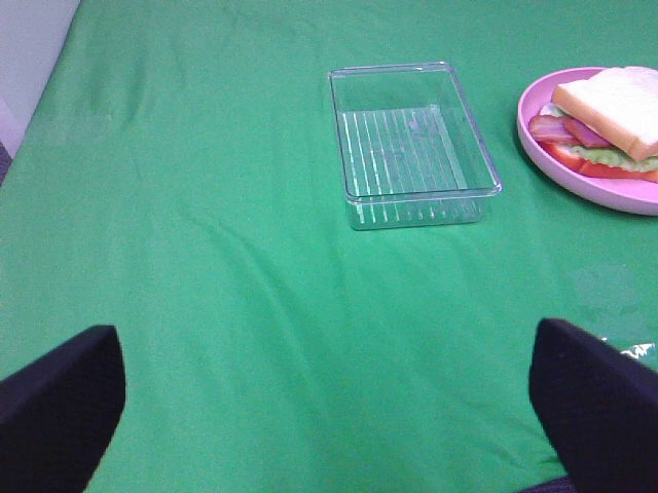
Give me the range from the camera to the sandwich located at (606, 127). 0.477 meters.
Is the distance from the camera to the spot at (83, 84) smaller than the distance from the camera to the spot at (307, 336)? No.
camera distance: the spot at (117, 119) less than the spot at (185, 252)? No.
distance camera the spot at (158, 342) 0.392 meters.
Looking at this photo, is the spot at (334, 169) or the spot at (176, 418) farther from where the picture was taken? The spot at (334, 169).
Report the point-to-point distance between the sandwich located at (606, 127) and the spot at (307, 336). 0.337 meters.
